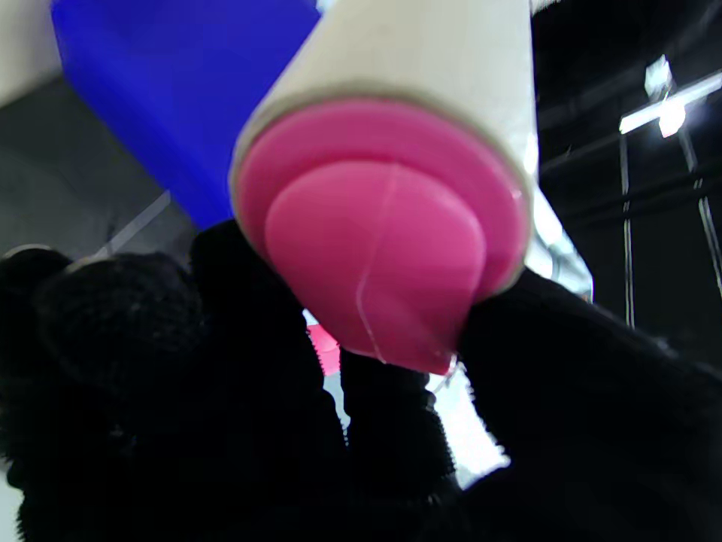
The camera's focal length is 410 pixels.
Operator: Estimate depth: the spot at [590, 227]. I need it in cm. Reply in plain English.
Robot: 303.6 cm or so.
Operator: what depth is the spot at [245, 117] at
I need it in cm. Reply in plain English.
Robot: The spot at [245, 117] sits about 34.6 cm away.
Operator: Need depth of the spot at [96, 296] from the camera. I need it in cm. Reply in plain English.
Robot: Estimated at 6.3 cm.
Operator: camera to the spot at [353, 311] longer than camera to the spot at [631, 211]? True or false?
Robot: False.
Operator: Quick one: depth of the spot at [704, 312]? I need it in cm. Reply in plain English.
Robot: Roughly 255.1 cm.
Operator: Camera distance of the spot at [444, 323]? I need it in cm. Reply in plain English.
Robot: Roughly 8.8 cm.
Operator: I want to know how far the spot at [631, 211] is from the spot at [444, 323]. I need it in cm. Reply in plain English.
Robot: 343.6 cm or so.
